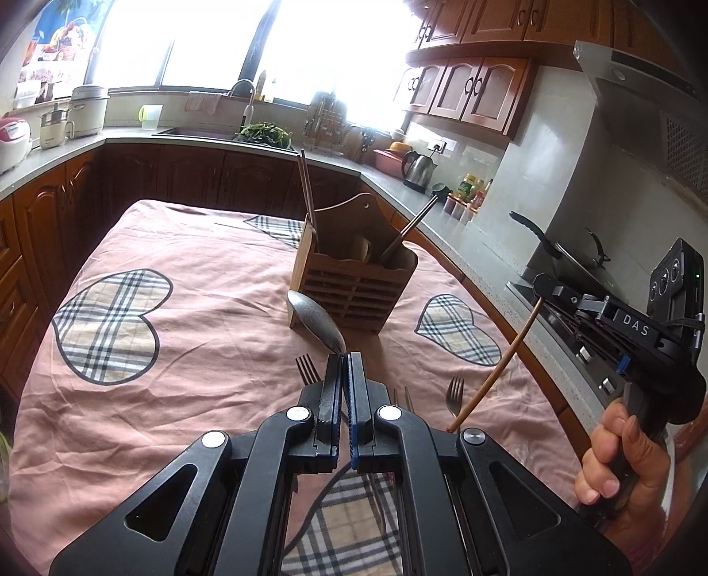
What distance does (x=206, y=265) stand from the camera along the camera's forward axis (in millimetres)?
408

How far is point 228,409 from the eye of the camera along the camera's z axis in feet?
0.778

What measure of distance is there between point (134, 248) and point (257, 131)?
1275 mm

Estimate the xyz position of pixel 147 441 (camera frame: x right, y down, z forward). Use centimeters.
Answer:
(-17.4, 13.5, 17.2)

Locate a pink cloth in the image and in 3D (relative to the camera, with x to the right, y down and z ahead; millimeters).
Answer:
[199, 355], at (-159, 72, 273)

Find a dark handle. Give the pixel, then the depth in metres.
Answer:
[396, 244], 0.389 metres

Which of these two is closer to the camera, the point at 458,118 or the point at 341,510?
the point at 341,510

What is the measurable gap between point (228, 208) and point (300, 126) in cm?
78.7

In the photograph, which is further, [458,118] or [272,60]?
[272,60]

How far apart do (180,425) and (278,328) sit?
0.188 metres

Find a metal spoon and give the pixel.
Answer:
(317,321)

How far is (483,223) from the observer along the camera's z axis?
39.70 inches

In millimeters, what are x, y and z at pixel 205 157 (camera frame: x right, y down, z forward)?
(-659, -648, 1107)

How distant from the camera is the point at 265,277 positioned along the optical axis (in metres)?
0.435

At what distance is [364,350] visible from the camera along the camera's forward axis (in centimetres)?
37.9

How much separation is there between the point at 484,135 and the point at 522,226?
1.934ft

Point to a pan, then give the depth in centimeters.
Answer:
(571, 253), 58.9 centimeters

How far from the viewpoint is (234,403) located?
245mm

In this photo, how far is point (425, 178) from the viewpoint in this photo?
4.900ft

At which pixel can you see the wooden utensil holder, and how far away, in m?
(354, 284), 0.350 m

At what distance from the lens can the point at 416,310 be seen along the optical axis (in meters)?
0.508

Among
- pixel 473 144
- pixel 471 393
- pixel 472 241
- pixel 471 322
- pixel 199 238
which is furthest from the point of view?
pixel 473 144
